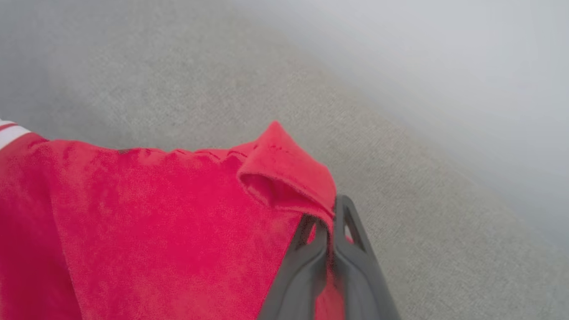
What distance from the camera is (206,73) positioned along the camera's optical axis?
0.365 meters

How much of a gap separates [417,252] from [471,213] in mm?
77

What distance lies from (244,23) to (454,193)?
0.330 metres

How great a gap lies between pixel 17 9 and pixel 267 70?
34.7cm

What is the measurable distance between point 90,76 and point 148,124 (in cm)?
10.1

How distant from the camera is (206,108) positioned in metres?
0.343

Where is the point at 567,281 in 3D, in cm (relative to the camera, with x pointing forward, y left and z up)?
(26.4, -27.6, -12.0)

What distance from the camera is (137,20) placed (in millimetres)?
406

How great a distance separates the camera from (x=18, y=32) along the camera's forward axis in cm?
40.4

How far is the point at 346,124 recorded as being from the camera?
33.7 cm

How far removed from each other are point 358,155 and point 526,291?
0.204 metres

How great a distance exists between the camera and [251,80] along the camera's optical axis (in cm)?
36.1

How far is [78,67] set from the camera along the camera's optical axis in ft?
1.222

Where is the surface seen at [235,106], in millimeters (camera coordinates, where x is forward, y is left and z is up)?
(345, 54, 59)

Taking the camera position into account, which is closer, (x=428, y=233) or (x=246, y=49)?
(x=428, y=233)

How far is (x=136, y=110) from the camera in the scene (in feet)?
1.126

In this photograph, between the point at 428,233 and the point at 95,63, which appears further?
the point at 95,63

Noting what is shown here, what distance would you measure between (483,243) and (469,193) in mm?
51

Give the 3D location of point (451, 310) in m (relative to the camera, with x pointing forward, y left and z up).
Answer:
(0.253, -0.145, -0.132)

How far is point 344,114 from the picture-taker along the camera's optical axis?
0.344 metres
